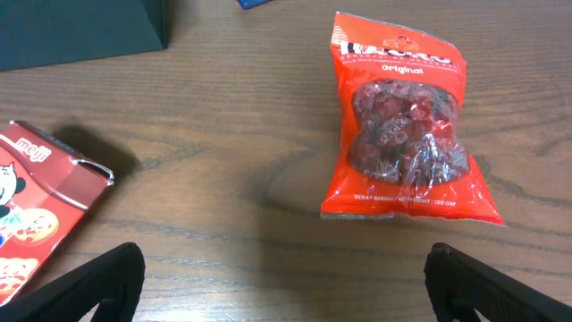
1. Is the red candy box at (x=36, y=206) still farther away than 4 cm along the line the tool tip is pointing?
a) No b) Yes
b
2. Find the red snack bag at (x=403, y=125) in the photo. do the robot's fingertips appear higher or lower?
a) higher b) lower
b
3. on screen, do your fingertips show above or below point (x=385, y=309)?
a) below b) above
b
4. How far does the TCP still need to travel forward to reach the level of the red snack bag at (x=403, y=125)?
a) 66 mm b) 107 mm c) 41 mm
b
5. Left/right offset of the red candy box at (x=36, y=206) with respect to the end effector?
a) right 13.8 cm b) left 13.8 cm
b
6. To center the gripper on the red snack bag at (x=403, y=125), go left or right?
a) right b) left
a
